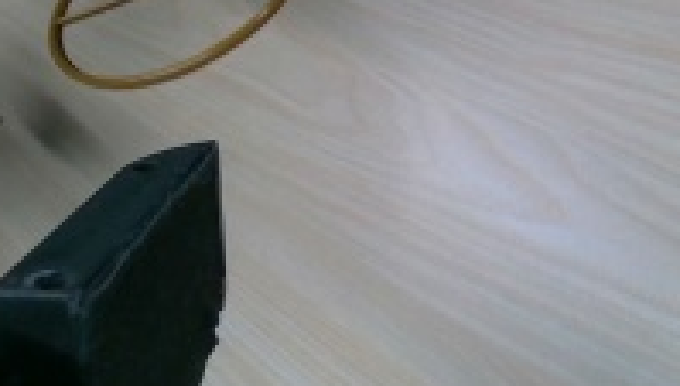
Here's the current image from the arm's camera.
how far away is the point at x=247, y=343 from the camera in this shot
27.6 cm, roughly.
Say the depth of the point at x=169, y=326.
I'd estimate 8.2 cm.
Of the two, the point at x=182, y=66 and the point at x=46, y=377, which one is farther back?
The more distant is the point at x=182, y=66.
